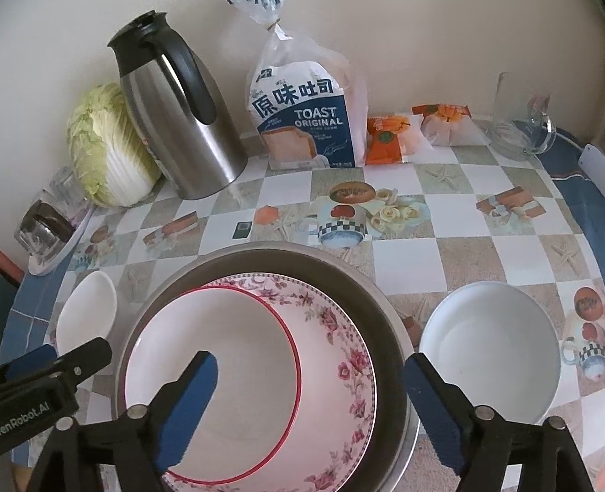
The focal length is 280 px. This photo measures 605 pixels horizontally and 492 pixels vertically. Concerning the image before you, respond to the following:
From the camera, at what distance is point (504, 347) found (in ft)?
0.533

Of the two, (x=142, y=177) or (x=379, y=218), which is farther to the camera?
(x=142, y=177)

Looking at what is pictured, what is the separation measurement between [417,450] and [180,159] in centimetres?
40.8

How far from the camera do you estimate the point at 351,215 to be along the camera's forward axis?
30.1 cm

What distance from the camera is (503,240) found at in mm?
242

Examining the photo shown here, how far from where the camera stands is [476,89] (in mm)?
357

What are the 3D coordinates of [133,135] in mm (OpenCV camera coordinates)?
(-248, -171, 338)

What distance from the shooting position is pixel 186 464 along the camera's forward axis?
0.471 ft

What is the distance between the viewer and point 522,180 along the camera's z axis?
285 millimetres

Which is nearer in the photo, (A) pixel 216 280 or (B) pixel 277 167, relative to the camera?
(A) pixel 216 280

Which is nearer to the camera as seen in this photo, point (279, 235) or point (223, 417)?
point (223, 417)

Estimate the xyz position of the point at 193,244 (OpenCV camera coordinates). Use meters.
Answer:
(-0.135, -0.004, 0.330)

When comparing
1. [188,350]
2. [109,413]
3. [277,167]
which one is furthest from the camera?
[277,167]

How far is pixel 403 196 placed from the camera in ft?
0.996

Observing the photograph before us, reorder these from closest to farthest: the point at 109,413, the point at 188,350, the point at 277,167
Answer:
the point at 188,350 → the point at 109,413 → the point at 277,167

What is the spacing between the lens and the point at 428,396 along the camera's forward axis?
0.076 meters

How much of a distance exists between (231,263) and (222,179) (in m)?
0.198

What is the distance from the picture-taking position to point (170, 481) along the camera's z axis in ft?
0.406

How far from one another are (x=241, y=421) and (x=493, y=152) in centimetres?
44.9

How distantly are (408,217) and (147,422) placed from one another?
0.938 ft

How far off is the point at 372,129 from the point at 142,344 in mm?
345

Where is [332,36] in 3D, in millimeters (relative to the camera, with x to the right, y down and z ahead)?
(42, -316, 332)

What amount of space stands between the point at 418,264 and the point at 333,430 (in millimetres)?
167
